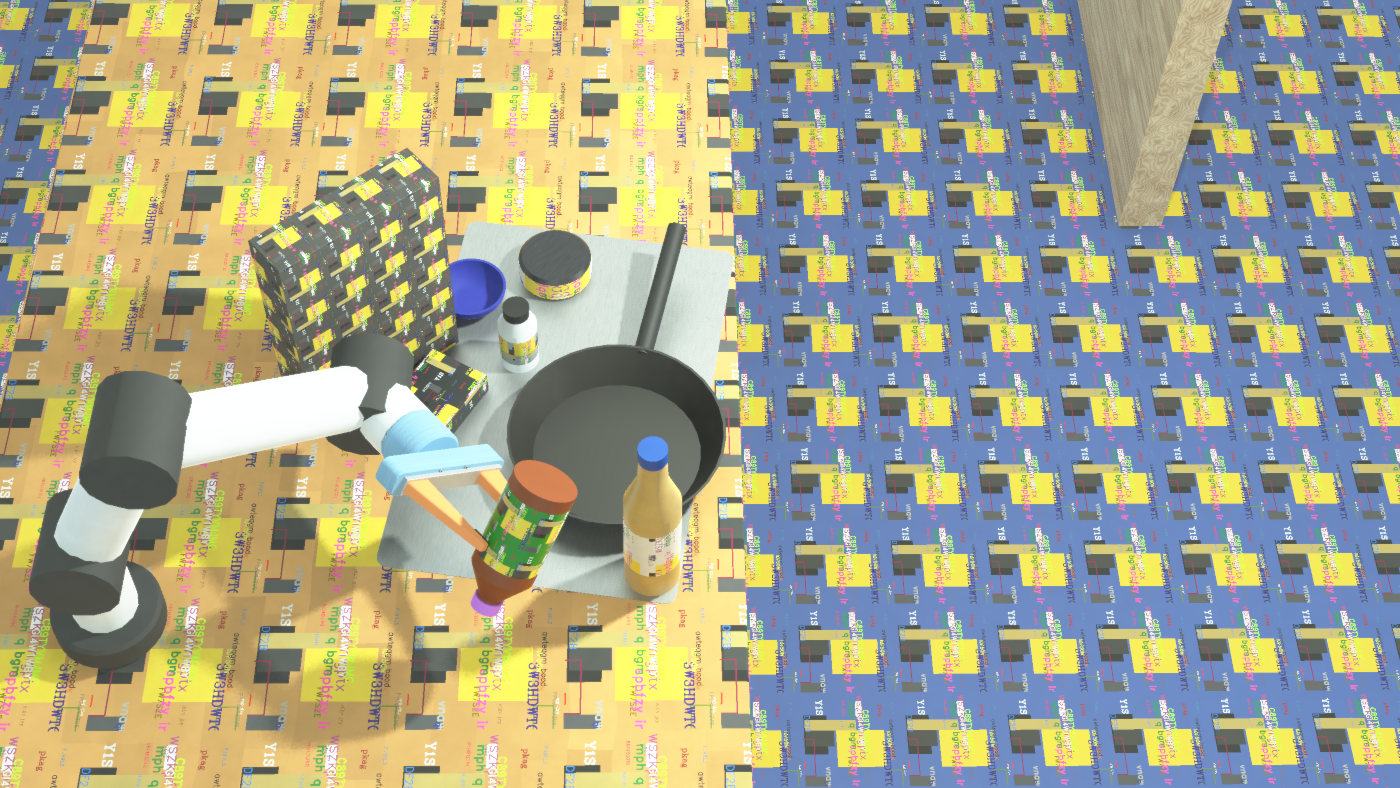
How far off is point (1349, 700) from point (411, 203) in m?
1.799

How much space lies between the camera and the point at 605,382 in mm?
2292

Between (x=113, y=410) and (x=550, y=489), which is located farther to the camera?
(x=550, y=489)

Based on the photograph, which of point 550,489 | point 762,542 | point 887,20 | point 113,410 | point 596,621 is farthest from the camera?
point 887,20

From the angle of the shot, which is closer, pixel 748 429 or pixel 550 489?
pixel 550 489

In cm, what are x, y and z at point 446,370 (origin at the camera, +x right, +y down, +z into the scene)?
(-28.5, -2.6, 227.1)

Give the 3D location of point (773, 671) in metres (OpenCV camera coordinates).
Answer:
(0.114, 0.432, 3.143)

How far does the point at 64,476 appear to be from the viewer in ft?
7.254

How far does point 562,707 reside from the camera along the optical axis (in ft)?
6.755

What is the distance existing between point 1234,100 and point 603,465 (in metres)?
2.119

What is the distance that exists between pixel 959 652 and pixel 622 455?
3.633 feet

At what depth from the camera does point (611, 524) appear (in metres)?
2.143

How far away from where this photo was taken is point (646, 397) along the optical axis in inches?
89.99

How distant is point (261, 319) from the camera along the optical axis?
2.345 meters

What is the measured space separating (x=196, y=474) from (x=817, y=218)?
171.6 centimetres

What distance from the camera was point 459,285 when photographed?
7.786 feet

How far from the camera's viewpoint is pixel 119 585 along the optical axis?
197.0cm
